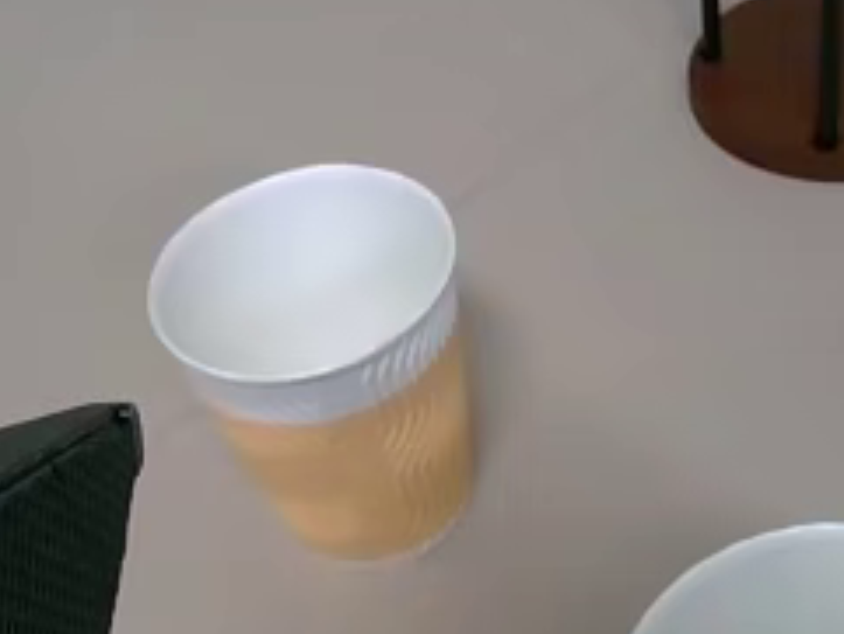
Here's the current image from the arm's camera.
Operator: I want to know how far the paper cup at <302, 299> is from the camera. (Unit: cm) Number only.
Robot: 35.0
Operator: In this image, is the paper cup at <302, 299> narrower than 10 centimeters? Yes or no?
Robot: Yes
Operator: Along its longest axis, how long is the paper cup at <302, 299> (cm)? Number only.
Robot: 9.7
